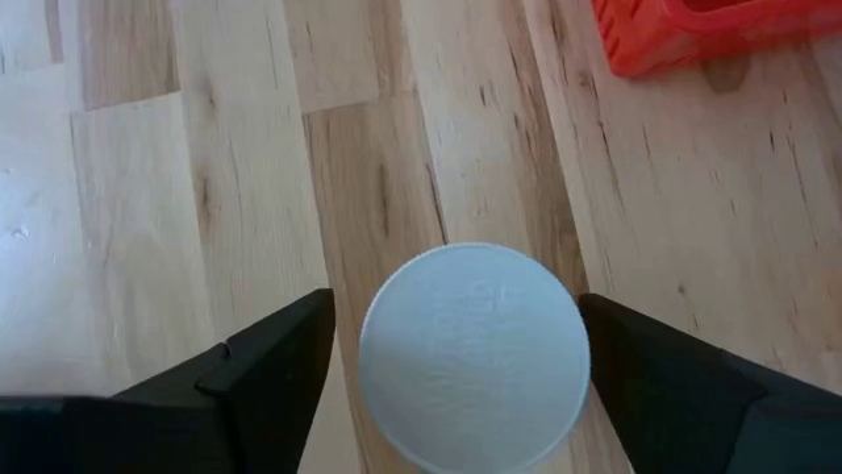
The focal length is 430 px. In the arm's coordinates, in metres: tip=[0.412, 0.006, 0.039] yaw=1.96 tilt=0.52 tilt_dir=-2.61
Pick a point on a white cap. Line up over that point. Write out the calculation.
White cap: pixel (475, 354)
Spot straight below the gripper: (463, 315)
Gap right in the picture: about 0.001 m
Gap up in the picture: about -0.007 m
Picture right, in the arm's axes = (cos(yaw), sin(yaw)) = (cos(1.96), sin(1.96)) = (-0.379, 0.925)
Picture up, in the arm's axes = (-sin(yaw), cos(yaw)) = (-0.925, -0.379)
Move = gap right * picture right + gap up * picture up = 0.001 * (-0.379, 0.925) + (-0.007) * (-0.925, -0.379) = (0.006, 0.004) m
Goal = tip + move = (0.412, 0.006) + (0.006, 0.004) = (0.418, 0.010) m
Distance to move = sqrt(0.006^2 + 0.004^2) = 0.007 m
Already lined up (within 0.02 m)? 0.007 < 0.02, so yes
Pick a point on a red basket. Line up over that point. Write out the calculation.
Red basket: pixel (662, 33)
Spot straight below the gripper: (463, 315)
Gap right in the picture: about 0.055 m
Gap up in the picture: about 0.075 m
Picture right, in the arm's axes = (cos(yaw), sin(yaw)) = (cos(1.96), sin(1.96)) = (-0.379, 0.925)
Picture up, in the arm's axes = (-sin(yaw), cos(yaw)) = (-0.925, -0.379)
Move = gap right * picture right + gap up * picture up = 0.055 * (-0.379, 0.925) + 0.075 * (-0.925, -0.379) = (-0.090, 0.022) m
Goal = tip + move = (0.412, 0.006) + (-0.090, 0.022) = (0.322, 0.028) m
Distance to move = sqrt((-0.090)^2 + 0.022^2) = 0.093 m
Already lined up (within 0.02 m)? 0.093 >= 0.02, so no
